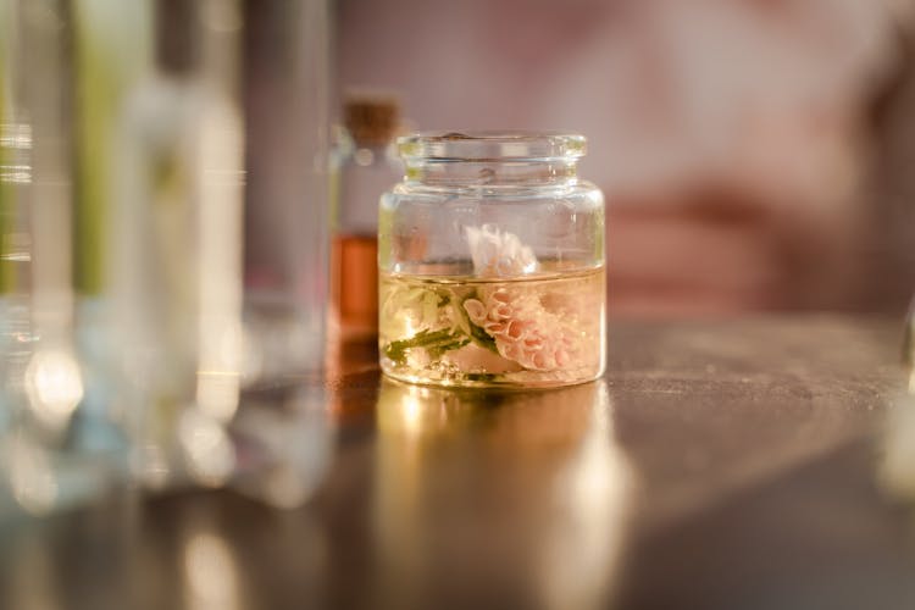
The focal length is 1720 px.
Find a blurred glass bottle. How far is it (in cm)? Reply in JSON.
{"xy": [360, 210], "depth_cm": 50.8}
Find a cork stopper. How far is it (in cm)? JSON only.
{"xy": [371, 118], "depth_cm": 50.2}
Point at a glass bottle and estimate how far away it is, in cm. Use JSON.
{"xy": [493, 262], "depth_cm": 42.3}
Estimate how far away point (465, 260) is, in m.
0.431
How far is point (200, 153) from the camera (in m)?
0.638
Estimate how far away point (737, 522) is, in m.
0.337
